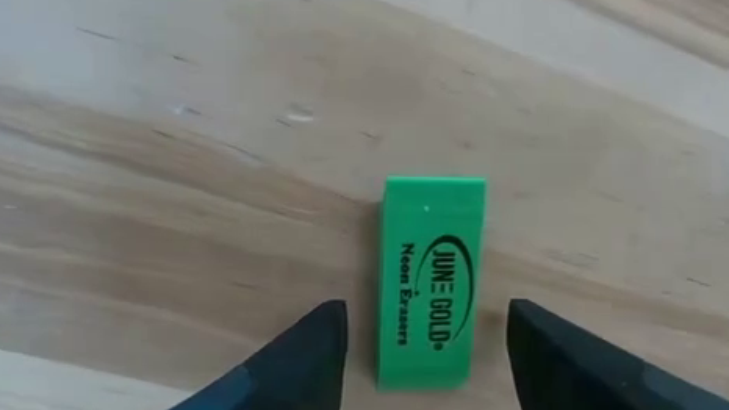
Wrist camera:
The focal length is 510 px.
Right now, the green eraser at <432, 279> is 1.3cm from the gripper tips.
